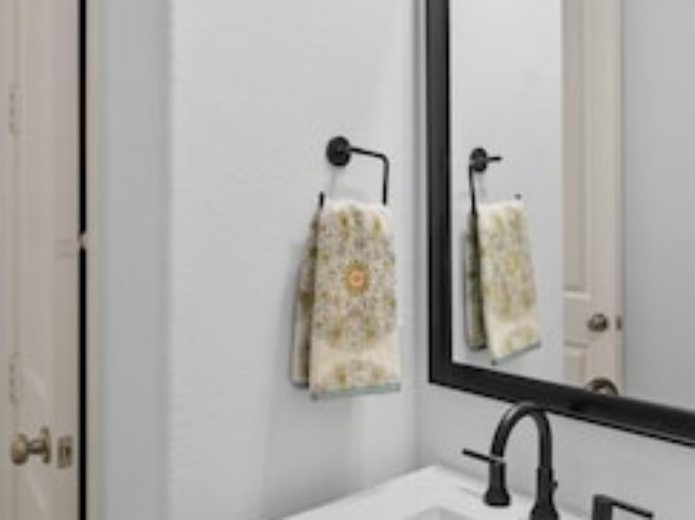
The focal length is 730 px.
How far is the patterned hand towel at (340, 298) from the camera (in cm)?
116.7
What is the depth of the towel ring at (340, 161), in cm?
120.9
